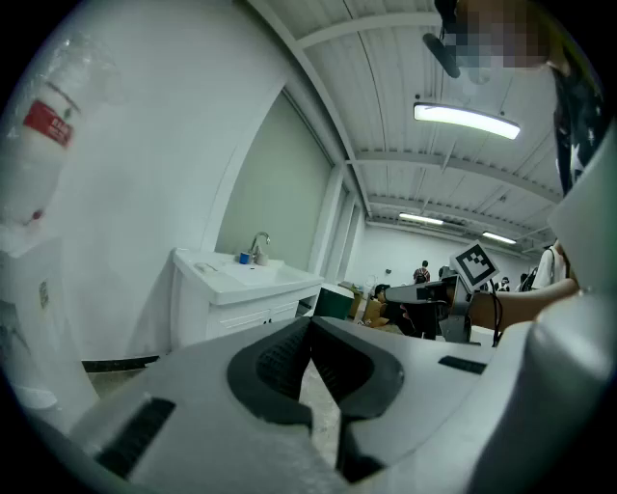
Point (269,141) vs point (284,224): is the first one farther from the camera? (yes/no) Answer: no
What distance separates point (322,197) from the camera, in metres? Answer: 2.31 m
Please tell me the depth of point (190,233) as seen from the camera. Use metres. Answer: 0.70 m
